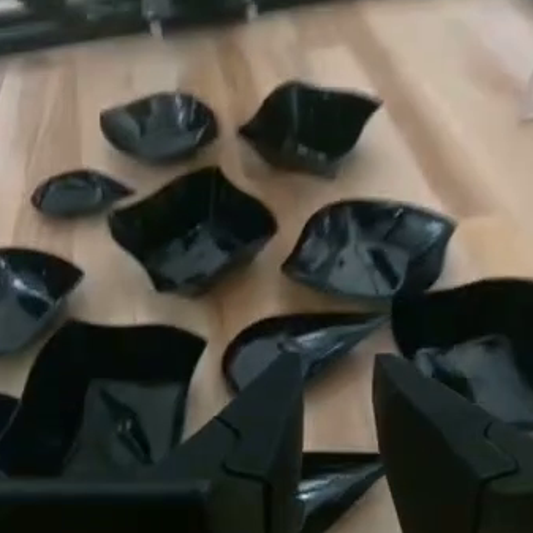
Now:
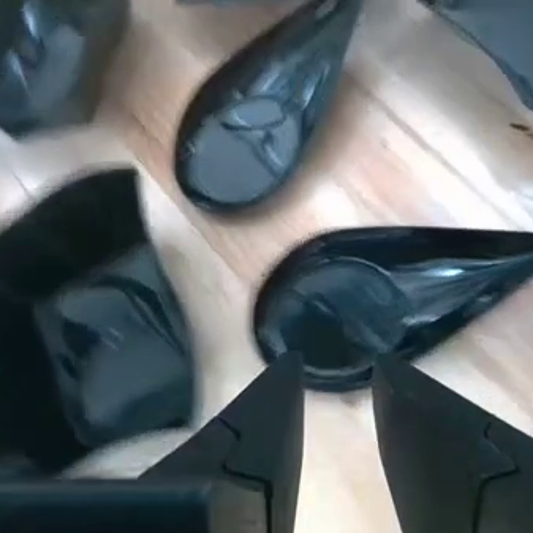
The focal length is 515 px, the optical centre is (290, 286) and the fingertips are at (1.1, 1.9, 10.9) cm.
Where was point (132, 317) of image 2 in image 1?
[149, 416]
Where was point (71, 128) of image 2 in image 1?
[184, 295]
